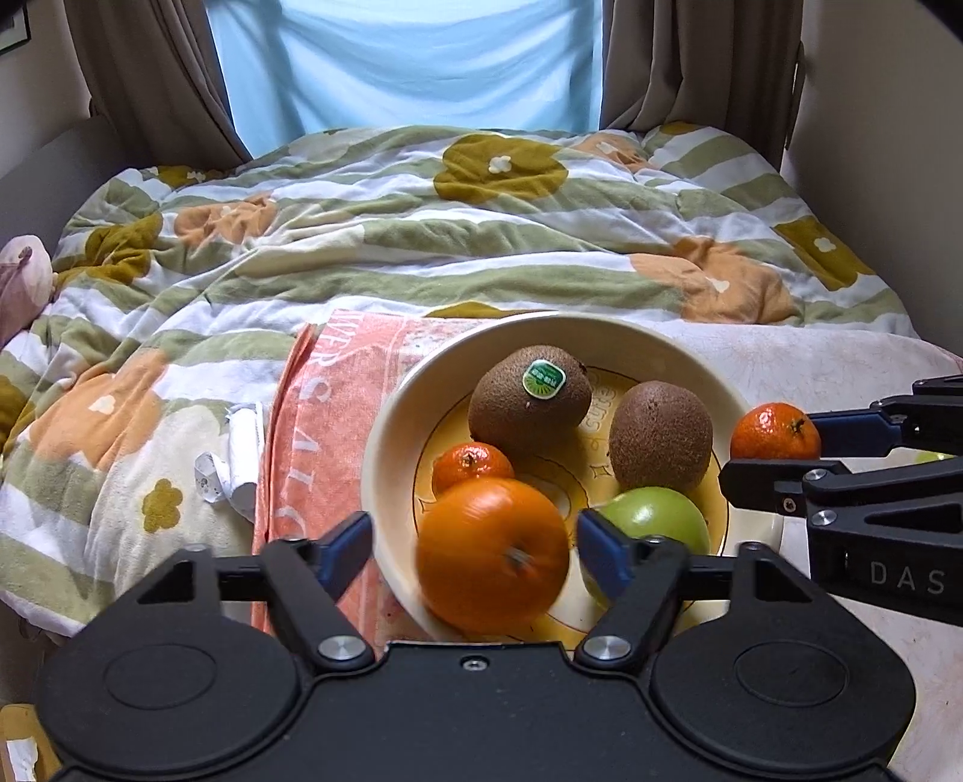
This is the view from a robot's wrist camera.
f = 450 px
Centring the green apple at pixel (643, 511) horizontally in the photo means moving it to the left.
The way the green apple at pixel (643, 511) must go, vertically in the frame, to land at the green sticker at pixel (543, 378) is up.
